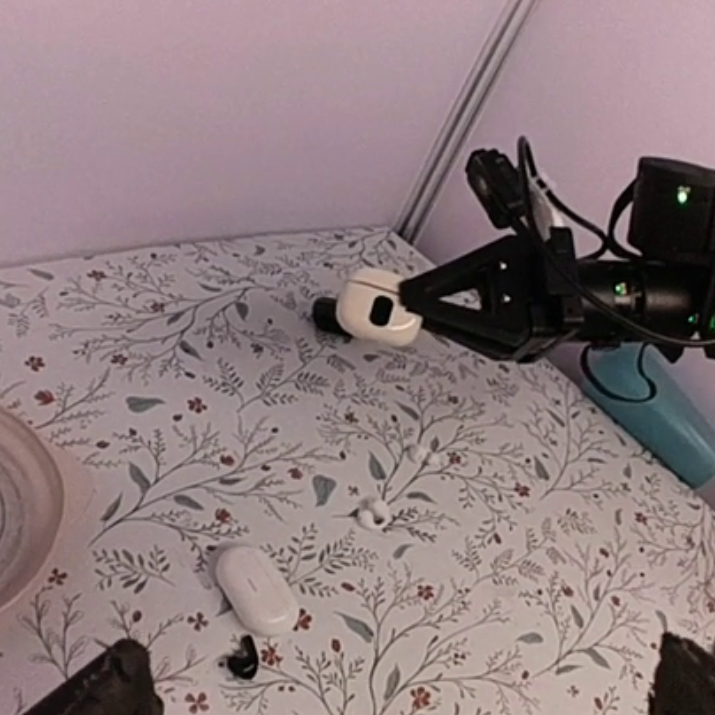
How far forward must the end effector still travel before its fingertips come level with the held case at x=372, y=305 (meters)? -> I'd say 0.285 meters.
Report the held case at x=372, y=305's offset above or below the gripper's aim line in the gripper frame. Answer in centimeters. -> The gripper should go 3.2 centimeters down.
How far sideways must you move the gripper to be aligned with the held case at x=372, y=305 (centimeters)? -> It's 1.9 centimeters left.
